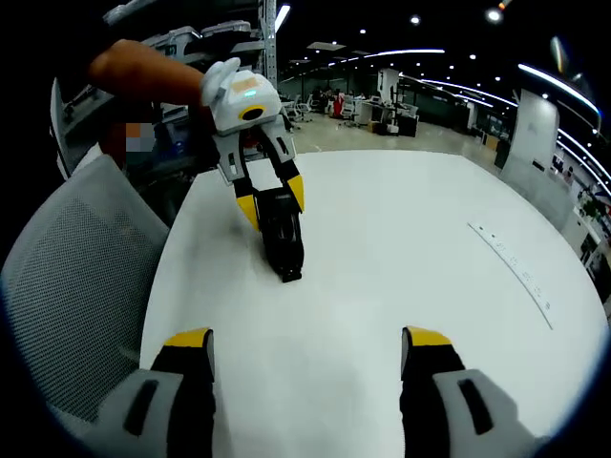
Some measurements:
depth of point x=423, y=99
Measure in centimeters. 418.9
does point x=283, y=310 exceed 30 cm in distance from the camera no
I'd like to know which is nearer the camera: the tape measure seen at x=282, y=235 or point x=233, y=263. tape measure seen at x=282, y=235
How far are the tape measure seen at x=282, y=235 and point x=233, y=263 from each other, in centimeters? 9.5
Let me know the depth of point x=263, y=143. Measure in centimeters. 23.3
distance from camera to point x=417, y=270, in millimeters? 244
